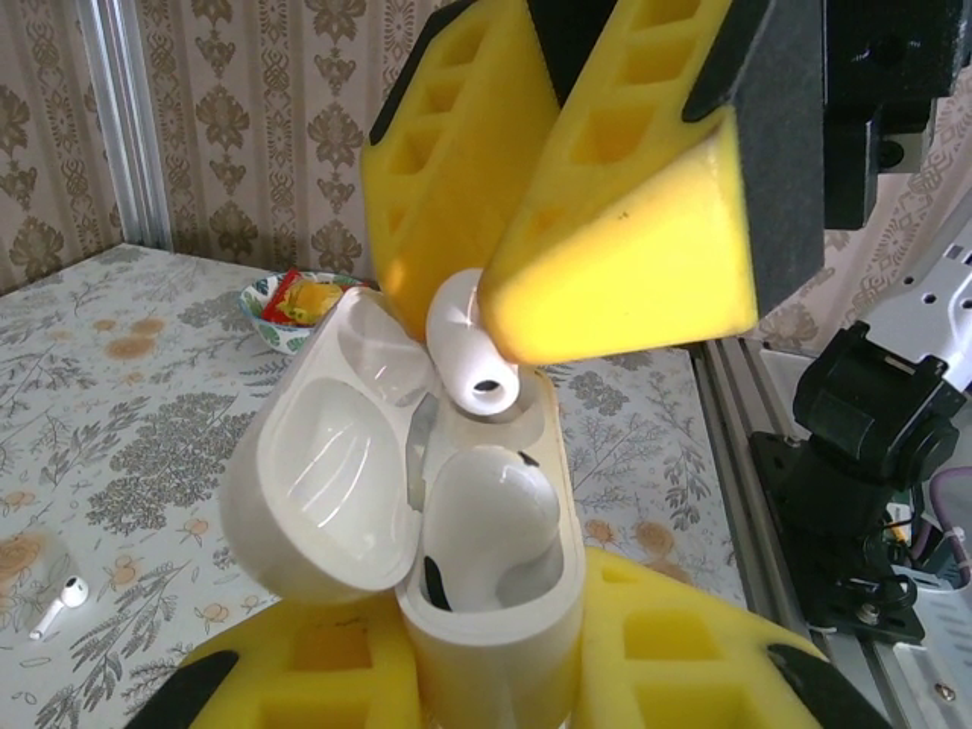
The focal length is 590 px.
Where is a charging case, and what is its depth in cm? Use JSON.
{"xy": [336, 463], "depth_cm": 6.6}
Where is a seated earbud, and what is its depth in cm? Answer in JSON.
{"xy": [494, 508], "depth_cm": 6.2}
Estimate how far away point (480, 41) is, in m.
0.108
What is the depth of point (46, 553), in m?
0.345
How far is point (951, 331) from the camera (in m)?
0.332
